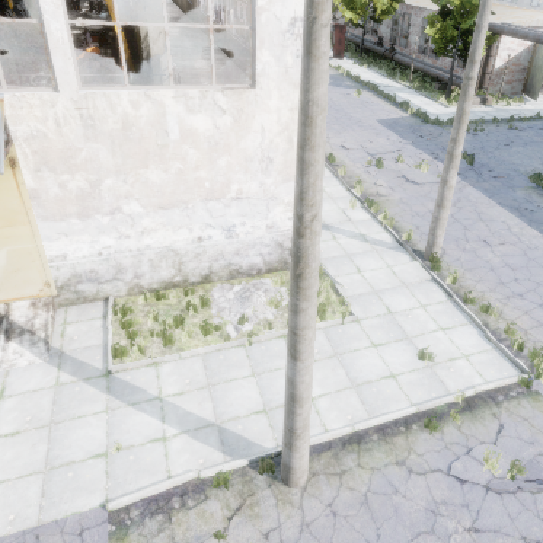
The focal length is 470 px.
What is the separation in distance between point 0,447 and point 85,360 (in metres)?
2.27

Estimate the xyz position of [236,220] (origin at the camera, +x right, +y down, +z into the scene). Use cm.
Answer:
(-86, -142, 1272)

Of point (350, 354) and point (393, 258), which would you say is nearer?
point (350, 354)

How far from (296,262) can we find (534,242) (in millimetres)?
13173

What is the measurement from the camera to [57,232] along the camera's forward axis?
38.3 ft

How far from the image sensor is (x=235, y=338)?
38.7ft

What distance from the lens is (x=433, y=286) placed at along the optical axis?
1344 centimetres

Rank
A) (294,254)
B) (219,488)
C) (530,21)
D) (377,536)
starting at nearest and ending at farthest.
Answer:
(294,254) → (377,536) → (219,488) → (530,21)

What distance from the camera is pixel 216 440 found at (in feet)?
31.2

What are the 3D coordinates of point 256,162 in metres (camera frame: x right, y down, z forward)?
(-0.31, -2.83, 11.90)

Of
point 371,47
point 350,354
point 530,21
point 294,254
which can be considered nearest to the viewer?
point 294,254

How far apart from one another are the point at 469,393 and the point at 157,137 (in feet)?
29.9

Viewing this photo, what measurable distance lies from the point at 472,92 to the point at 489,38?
2110 cm

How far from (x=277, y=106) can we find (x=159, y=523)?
8.85 metres

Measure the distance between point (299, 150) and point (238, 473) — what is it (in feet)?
20.8

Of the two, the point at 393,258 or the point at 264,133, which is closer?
the point at 264,133

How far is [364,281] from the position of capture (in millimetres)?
13650

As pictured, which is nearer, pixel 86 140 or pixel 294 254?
pixel 294 254

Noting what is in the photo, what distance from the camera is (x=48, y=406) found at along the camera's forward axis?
1032cm

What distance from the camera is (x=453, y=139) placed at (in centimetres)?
1220

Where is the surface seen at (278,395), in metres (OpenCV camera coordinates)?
(0.23, 2.63, 10.35)

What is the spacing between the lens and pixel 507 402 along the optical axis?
32.7 feet

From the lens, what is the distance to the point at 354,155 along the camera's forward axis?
2206 cm
